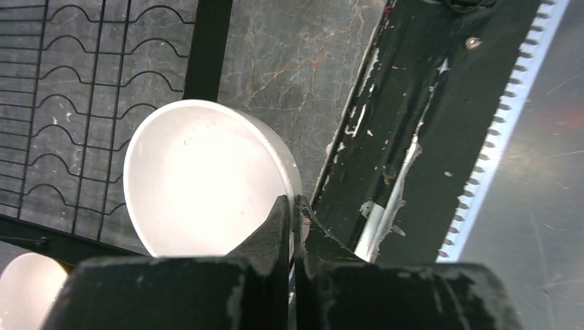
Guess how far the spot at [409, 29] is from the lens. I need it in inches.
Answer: 10.3
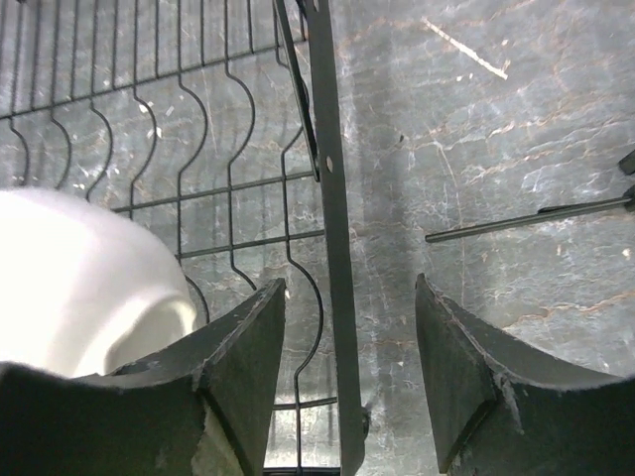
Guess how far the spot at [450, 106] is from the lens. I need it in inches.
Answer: 10.1
